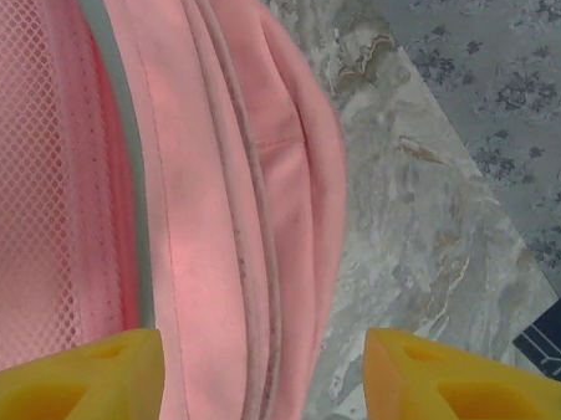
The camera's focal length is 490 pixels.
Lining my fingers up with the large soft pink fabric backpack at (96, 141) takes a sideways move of 4.6 centimeters left.
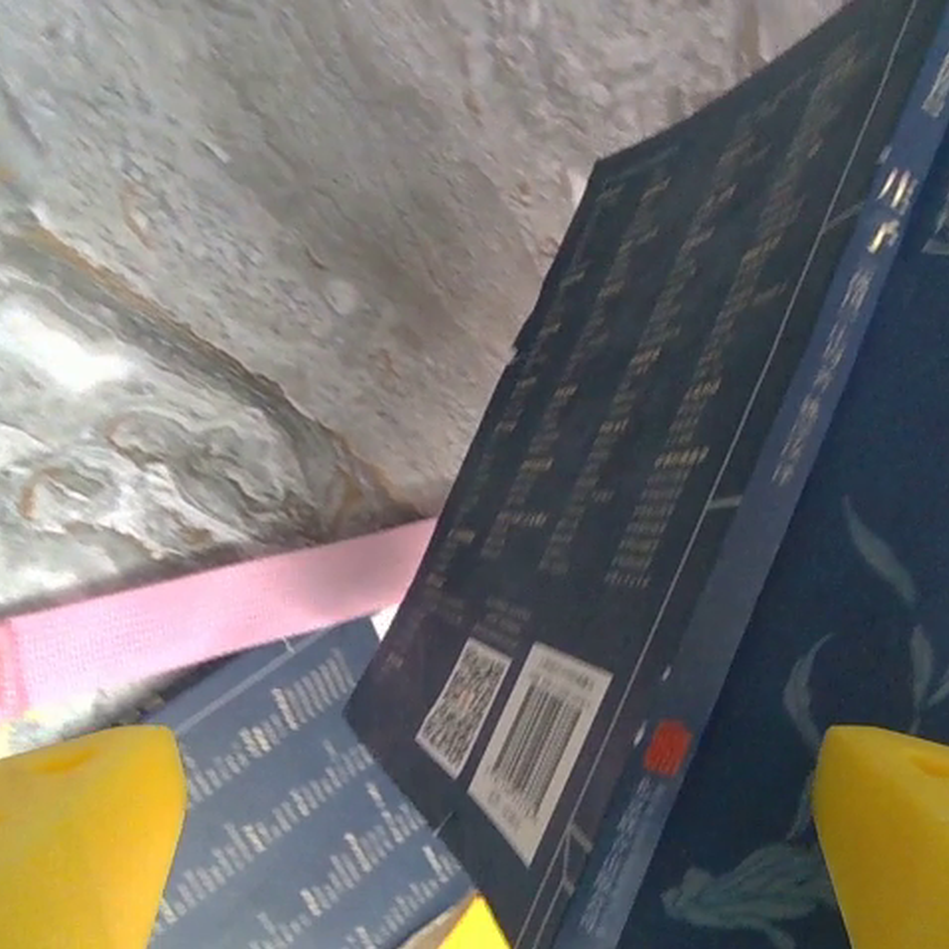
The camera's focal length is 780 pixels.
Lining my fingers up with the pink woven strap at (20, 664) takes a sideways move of 12.2 centimeters left.
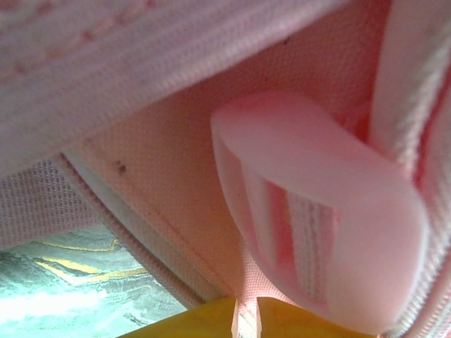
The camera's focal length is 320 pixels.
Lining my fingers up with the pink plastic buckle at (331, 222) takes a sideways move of 1.6 centimeters right.
